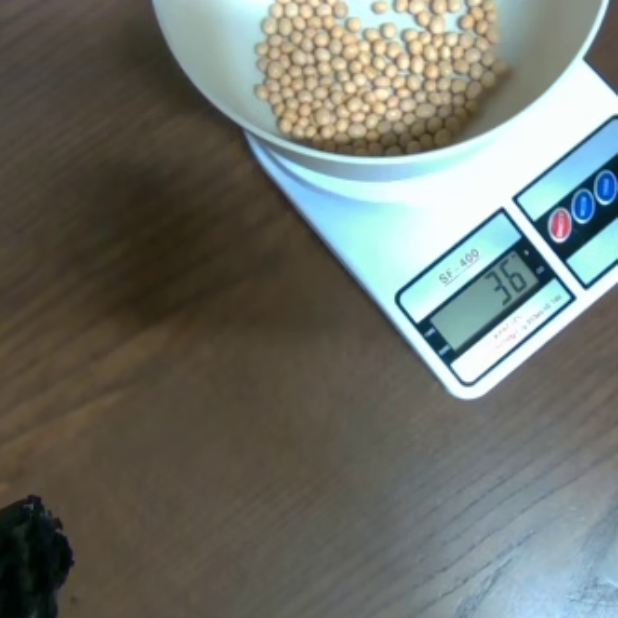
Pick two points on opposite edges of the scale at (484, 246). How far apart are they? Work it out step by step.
True size ≈ 15.3 cm
Edge pixels: (354, 275), (596, 74)
Apparent size = √((596 − 354)² + (275 − 74)²) = 315 px
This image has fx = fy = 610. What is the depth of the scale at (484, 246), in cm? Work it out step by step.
Distance = focal length × true size ÷ apparent size = 610 × 15.3 ÷ 315 = 29.6 cm
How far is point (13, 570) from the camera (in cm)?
8.6
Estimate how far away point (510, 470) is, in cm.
29.0
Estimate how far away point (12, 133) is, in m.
0.32
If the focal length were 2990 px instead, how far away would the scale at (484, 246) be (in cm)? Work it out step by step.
Distance = focal length × true size ÷ apparent size = 2990 × 15.3 ÷ 315 = 145.2 cm
